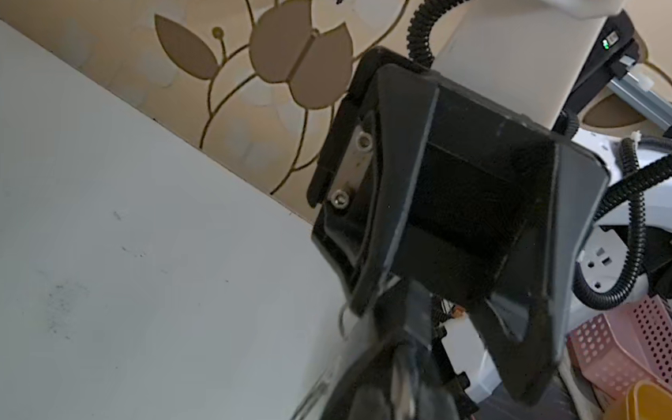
(1) The point at (564, 408) is further than the point at (266, 288) by how much?
Solution: About 13.2 cm.
(2) From this vantage point, how far off is the point at (591, 387)?
Solution: About 85.4 cm.
(3) Of the point at (34, 81) and the point at (255, 407), which lies nearer to the camera?
Solution: The point at (255, 407).
(4) Check: the point at (51, 329) nearer than 22 cm to camera? Answer yes or no.
Solution: No.
(5) distance camera the point at (425, 410)
Solution: About 9.0 cm.
(6) Let me check the distance from the point at (266, 288) to the point at (564, 408).
Solution: About 48.3 cm.
